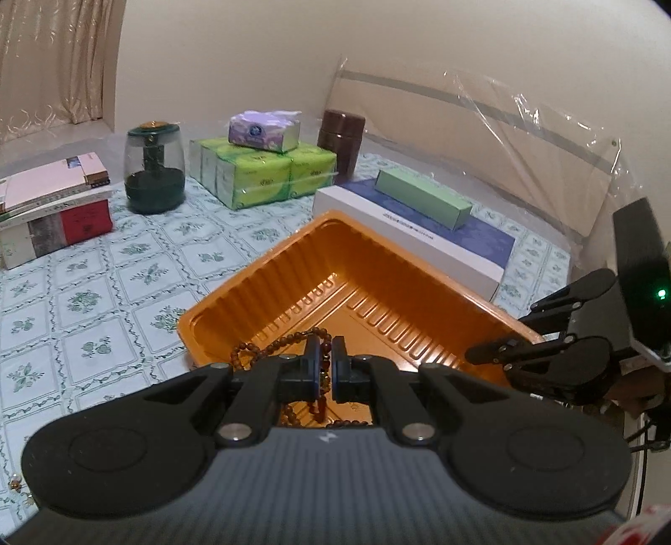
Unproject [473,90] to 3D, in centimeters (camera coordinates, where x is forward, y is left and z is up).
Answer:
(112.2, -65.1, 78.5)

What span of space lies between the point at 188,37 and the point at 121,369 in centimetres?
133.1

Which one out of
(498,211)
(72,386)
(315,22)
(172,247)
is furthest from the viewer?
(315,22)

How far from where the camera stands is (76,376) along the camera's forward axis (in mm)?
218

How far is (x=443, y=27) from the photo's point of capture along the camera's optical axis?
111.7 centimetres

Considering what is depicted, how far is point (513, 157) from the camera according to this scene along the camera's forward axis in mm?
1073

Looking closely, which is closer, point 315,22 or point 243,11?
point 243,11

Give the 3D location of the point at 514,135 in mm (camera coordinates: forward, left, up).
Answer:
(1050, -778, 545)

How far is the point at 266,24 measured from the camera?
1.141m

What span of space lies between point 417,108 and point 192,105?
1.042m

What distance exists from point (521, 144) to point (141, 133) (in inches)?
51.29

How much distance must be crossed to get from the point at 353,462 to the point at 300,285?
279mm

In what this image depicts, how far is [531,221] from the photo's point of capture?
94.5cm

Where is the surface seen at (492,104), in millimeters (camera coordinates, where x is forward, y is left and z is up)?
(1080, -714, 699)

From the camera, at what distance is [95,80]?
3.782ft

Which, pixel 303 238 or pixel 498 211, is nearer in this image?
pixel 303 238

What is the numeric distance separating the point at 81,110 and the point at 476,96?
208.6 centimetres

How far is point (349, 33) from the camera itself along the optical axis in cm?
145.1

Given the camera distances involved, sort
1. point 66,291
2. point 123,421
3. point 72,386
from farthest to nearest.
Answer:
point 66,291 → point 72,386 → point 123,421

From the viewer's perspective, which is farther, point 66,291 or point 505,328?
point 66,291

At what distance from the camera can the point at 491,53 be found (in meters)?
1.016

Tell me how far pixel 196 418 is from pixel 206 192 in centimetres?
61.5

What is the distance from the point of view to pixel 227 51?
1111 mm
